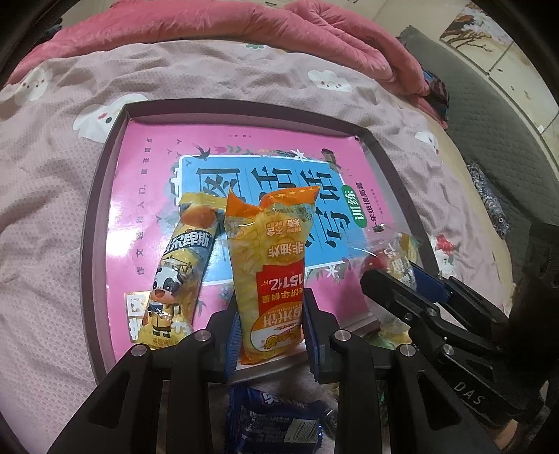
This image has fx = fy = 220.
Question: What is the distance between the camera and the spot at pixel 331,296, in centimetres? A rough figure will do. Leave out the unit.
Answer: 16

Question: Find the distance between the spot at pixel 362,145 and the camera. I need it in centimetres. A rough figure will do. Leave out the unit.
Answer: 26

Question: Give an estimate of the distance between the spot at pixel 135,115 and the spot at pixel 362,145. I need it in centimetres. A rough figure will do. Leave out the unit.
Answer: 28

